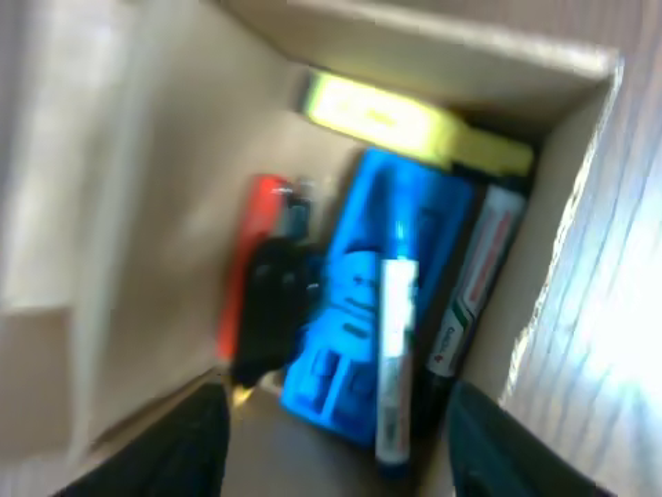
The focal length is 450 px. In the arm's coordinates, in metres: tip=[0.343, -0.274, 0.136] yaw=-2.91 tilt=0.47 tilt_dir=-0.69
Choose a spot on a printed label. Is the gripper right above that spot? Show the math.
Printed label: pixel (476, 282)
Going straight down, the gripper lands at: (403, 306)
Offset right in the image ≈ 0.030 m
Offset up in the image ≈ 0.010 m
Image right, in the arm's axes = (cos(yaw), sin(yaw)) = (cos(-2.91), sin(-2.91)) = (-0.973, -0.230)
Image up, in the arm's axes = (-sin(yaw), cos(yaw)) = (0.230, -0.973)
Move = offset right * image right + offset up * image up = 0.030 * (-0.973, -0.230) + 0.010 * (0.230, -0.973) = (-0.027, -0.017) m
Target = tip + move = (0.343, -0.274) + (-0.027, -0.017) = (0.316, -0.291) m
Distance to move = sqrt((-0.027)^2 + (-0.017)^2) = 0.032 m
Lined up (within 0.02 m)? 0.032 >= 0.02, so no
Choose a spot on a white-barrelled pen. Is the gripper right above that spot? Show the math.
White-barrelled pen: pixel (396, 351)
Going straight down, the gripper lands at: (403, 306)
Offset right in the image ≈ -0.003 m
Offset up in the image ≈ -0.021 m
Image right, in the arm's axes = (cos(yaw), sin(yaw)) = (cos(-2.91), sin(-2.91)) = (-0.973, -0.230)
Image up, in the arm's axes = (-sin(yaw), cos(yaw)) = (0.230, -0.973)
Move = offset right * image right + offset up * image up = -0.003 * (-0.973, -0.230) + (-0.021) * (0.230, -0.973) = (-0.002, 0.021) m
Target = tip + move = (0.343, -0.274) + (-0.002, 0.021) = (0.341, -0.253) m
Distance to move = sqrt((-0.002)^2 + 0.021^2) = 0.021 m
Lined up (within 0.02 m)? 0.021 >= 0.02, so no
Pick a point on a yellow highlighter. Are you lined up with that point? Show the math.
Yellow highlighter: pixel (402, 118)
Going straight down, the gripper lands at: (403, 306)
Offset right in the image ≈ -0.006 m
Offset up in the image ≈ 0.086 m
Image right, in the arm's axes = (cos(yaw), sin(yaw)) = (cos(-2.91), sin(-2.91)) = (-0.973, -0.230)
Image up, in the arm's axes = (-sin(yaw), cos(yaw)) = (0.230, -0.973)
Move = offset right * image right + offset up * image up = -0.006 * (-0.973, -0.230) + 0.086 * (0.230, -0.973) = (0.026, -0.082) m
Target = tip + move = (0.343, -0.274) + (0.026, -0.082) = (0.369, -0.356) m
Distance to move = sqrt(0.026^2 + (-0.082)^2) = 0.086 m
Lined up (within 0.02 m)? 0.086 >= 0.02, so no
